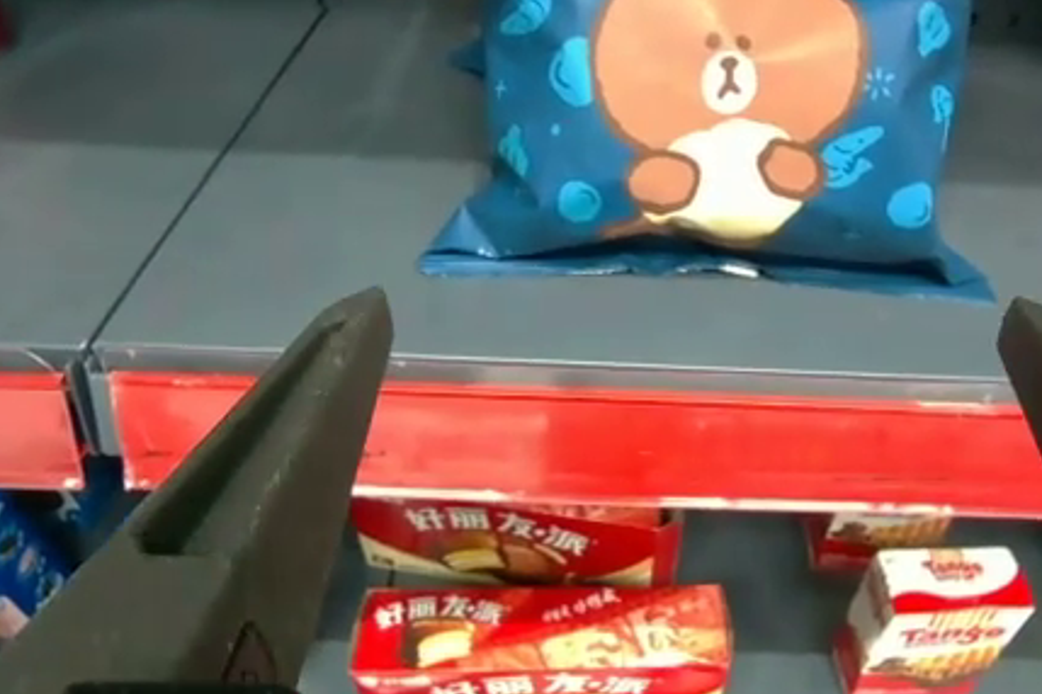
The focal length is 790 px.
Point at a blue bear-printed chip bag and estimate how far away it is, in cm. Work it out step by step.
Location: (722, 64)
Endpoints: (487, 80), (956, 101)
Size in pixels = sqrt((956 - 487)^2 + (101 - 80)^2) = 469 px
Physical size ≈ 16.2 cm
Depth = focal length * physical size / size in pixels = 790 * 16.2 / 469 = 27.3 cm
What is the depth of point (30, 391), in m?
0.251
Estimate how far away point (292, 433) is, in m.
0.091
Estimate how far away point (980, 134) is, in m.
0.401
